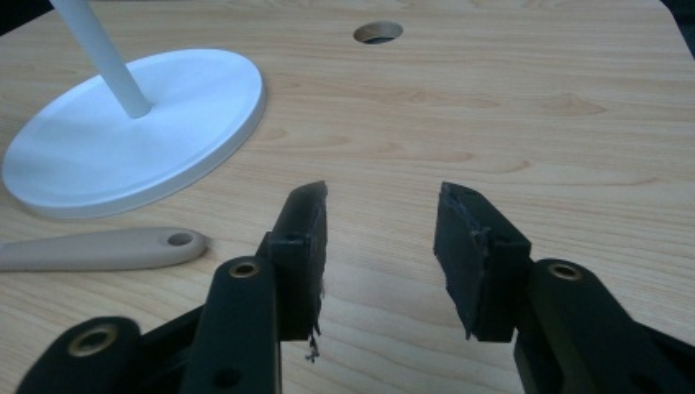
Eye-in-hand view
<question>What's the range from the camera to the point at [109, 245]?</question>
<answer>About 0.196 m</answer>
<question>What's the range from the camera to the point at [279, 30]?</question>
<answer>About 0.391 m</answer>
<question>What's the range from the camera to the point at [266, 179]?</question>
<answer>About 0.237 m</answer>
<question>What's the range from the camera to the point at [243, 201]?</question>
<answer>About 0.227 m</answer>
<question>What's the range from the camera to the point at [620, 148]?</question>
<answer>About 0.212 m</answer>
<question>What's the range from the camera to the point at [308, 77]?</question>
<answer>About 0.316 m</answer>
